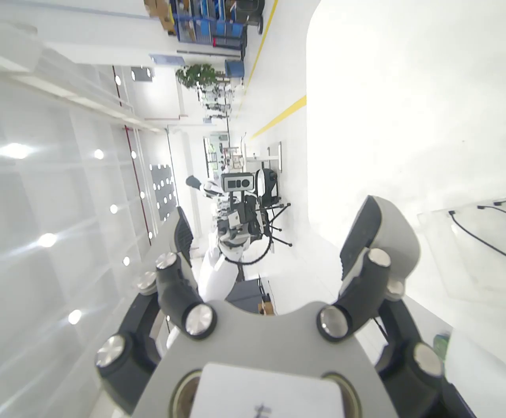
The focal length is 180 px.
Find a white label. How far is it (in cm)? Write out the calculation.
Pixel: (229, 391)
Edge pixels: (197, 390), (340, 390)
Size in pixels = 340 − 197 = 143 px
Real size ≈ 3.6 cm
Distance = focal length × real size / size in pixels = 180 × 3.6 / 143 = 4.5 cm
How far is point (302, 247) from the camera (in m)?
2.351
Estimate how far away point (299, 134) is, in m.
2.079
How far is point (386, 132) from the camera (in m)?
0.282
